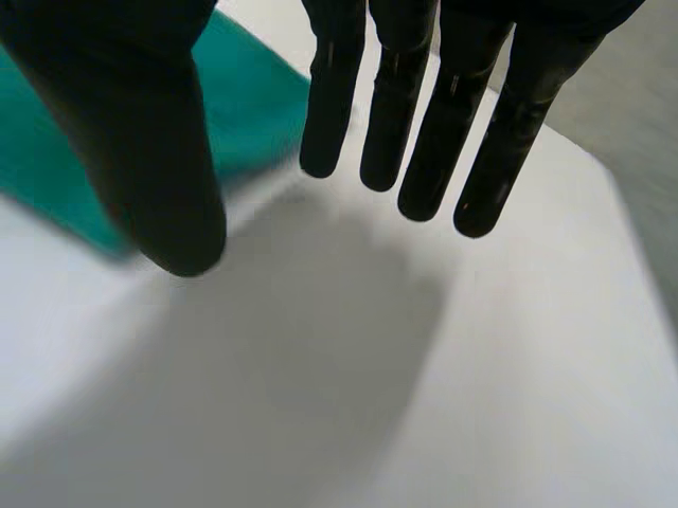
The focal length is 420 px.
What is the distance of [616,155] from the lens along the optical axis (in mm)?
570

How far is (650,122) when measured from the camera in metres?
0.535

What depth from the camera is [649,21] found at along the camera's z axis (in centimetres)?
48.6

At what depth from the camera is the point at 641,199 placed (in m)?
0.588

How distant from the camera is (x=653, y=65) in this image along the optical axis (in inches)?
19.90

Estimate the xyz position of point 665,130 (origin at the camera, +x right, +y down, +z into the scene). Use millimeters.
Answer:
(428, -155, 535)

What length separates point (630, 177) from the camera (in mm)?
577

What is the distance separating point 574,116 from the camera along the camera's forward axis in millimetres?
563

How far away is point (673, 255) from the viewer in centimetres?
61.3

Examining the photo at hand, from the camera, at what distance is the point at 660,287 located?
647 millimetres

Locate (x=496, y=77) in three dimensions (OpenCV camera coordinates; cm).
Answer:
(22.0, -23.7, 56.8)
